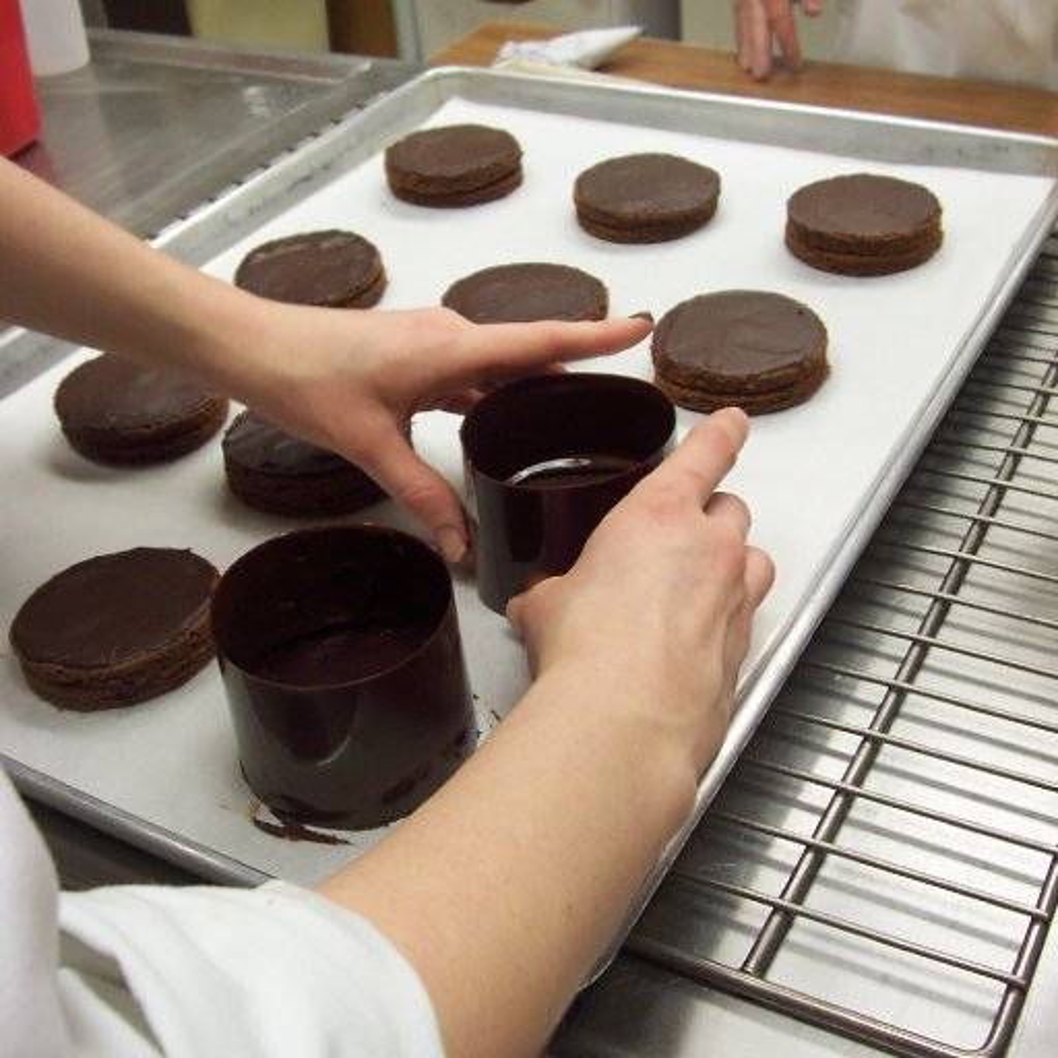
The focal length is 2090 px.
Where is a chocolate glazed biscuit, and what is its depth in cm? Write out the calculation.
Location: (116, 629)
Edge pixels: (21, 664), (218, 579)
Apparent size = sqrt((218 - 21)^2 + (664 - 579)^2) = 215 px
Actual size: about 7.1 cm
Distance from the camera = focal length * actual size / apparent size = 2090 * 7.1 / 215 = 69.0 cm
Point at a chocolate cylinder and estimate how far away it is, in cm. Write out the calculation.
Location: (344, 674)
Edge pixels: (317, 530), (370, 825)
Apparent size = sqrt((370 - 317)^2 + (825 - 530)^2) = 300 px
Actual size: about 9.1 cm
Distance from the camera = focal length * actual size / apparent size = 2090 * 9.1 / 300 = 63.4 cm
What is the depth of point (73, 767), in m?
0.667
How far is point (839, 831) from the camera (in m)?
0.629
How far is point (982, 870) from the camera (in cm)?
61.5
